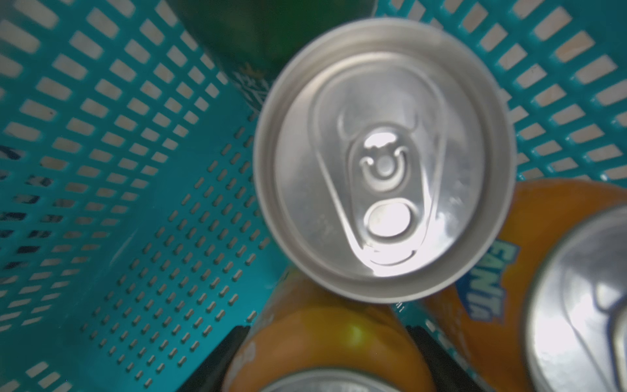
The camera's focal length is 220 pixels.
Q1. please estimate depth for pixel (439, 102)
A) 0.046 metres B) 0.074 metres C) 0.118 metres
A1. A

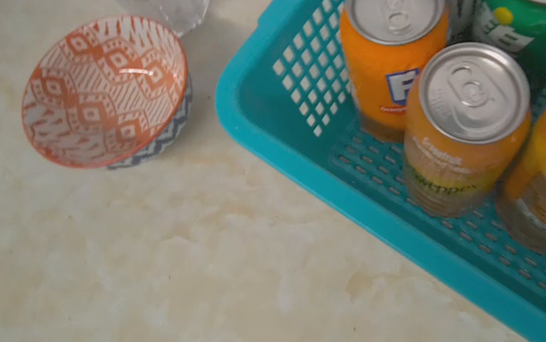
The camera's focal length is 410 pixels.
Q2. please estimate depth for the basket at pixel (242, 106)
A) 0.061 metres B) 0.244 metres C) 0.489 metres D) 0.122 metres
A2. B

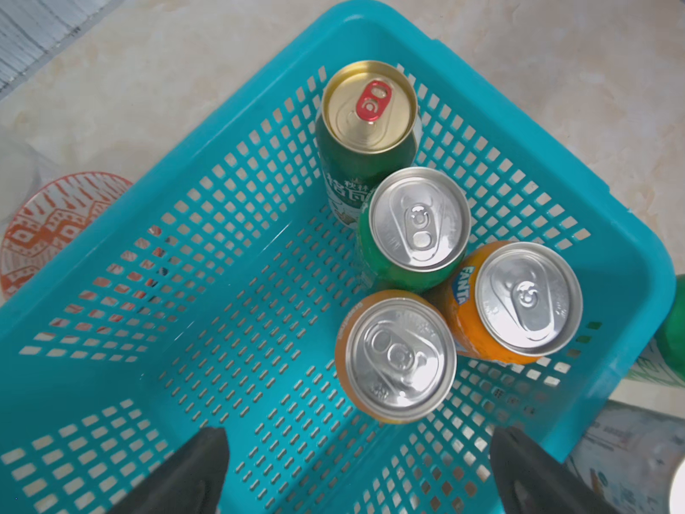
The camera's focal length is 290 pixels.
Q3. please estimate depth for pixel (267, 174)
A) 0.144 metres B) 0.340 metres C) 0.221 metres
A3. C

